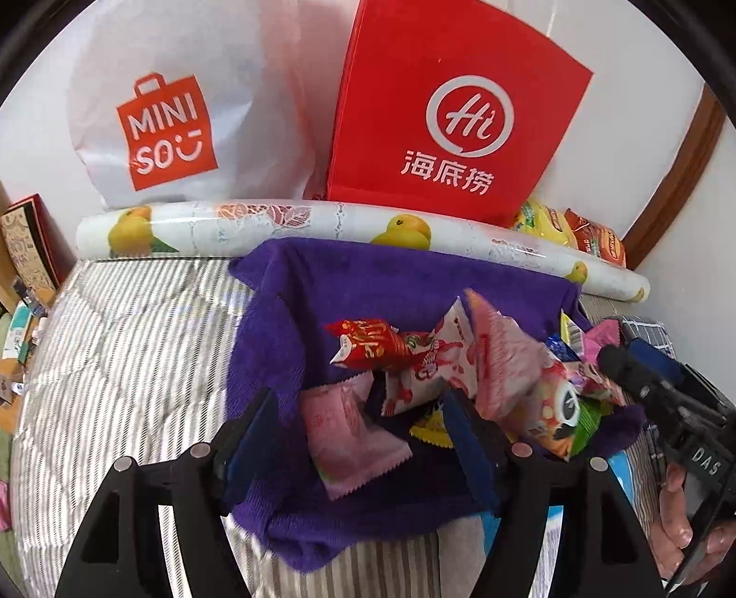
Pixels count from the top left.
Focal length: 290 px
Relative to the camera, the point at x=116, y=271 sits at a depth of two hundred five millimetres.
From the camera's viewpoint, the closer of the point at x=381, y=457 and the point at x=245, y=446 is the point at x=245, y=446.
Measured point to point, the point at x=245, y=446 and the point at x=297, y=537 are seventy-one millimetres apart.
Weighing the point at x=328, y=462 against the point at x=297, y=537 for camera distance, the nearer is the point at x=297, y=537.
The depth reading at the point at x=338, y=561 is one hundred sixteen millimetres.
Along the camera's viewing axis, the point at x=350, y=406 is one hundred fifty-five millimetres out.
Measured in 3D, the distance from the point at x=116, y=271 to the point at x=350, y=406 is two hundred sixty-one millimetres.
